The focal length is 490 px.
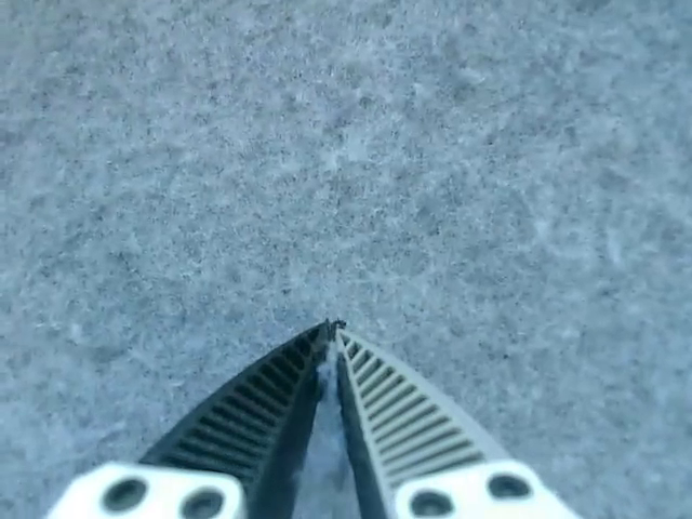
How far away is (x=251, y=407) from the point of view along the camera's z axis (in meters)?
0.098

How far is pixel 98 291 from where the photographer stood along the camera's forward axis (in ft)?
0.485

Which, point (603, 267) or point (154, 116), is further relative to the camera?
point (154, 116)

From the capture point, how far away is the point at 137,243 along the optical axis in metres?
0.152

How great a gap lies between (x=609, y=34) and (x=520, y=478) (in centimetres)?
11.9

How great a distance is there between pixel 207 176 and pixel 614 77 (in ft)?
0.390

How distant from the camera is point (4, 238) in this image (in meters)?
0.161

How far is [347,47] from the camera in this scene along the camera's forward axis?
148 mm

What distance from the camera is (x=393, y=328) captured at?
0.134 metres

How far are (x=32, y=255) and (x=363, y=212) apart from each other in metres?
0.110

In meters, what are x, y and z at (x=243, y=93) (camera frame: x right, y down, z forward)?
(-0.033, -0.051, 0.153)

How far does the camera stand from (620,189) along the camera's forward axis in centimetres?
12.8

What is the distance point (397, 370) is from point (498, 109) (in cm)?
7.8

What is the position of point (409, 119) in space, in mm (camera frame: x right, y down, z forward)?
(17, -40, 141)

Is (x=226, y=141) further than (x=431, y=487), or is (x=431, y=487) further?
(x=226, y=141)

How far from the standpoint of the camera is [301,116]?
0.486 ft

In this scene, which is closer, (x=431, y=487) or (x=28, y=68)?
(x=431, y=487)

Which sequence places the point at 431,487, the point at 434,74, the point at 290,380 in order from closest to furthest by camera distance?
the point at 431,487
the point at 290,380
the point at 434,74

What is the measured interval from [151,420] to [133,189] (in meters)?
0.071

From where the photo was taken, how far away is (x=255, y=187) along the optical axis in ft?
0.484

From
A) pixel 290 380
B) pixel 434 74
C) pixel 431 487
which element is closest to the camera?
pixel 431 487

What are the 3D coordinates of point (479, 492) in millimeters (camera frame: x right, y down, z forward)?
(19, 35, 73)

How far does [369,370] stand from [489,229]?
0.170 feet
